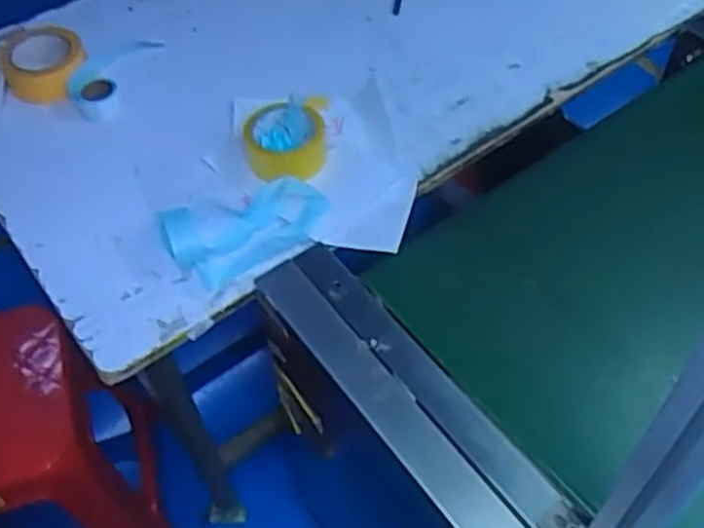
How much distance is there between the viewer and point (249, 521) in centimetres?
149.8

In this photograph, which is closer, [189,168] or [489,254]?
[489,254]

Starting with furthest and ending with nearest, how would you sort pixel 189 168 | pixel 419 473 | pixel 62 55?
pixel 62 55 > pixel 189 168 > pixel 419 473

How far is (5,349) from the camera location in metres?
1.254

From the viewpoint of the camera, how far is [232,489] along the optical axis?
145.8 cm

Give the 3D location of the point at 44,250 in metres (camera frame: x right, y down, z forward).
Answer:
(-0.355, -0.015, 0.898)

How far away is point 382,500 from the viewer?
1.434 meters

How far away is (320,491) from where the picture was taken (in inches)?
58.14

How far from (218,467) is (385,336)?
24.40 inches

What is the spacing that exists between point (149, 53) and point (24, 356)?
522mm

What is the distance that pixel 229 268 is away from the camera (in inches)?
34.21

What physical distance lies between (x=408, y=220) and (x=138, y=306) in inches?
12.85

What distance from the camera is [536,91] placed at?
1062 millimetres

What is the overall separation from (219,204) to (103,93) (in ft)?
0.822

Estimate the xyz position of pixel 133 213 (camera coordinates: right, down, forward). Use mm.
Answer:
(-263, -60, 936)

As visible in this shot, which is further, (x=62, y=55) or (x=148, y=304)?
(x=62, y=55)

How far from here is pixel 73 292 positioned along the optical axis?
0.882 meters

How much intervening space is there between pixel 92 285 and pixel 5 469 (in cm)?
41.4

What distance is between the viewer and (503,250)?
86.7 centimetres

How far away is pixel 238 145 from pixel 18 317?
0.544 metres

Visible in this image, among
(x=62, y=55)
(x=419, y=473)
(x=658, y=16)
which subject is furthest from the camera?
(x=658, y=16)

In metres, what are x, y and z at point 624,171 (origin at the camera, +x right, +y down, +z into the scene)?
(0.302, -0.102, 0.852)

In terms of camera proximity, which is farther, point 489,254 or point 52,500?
point 52,500
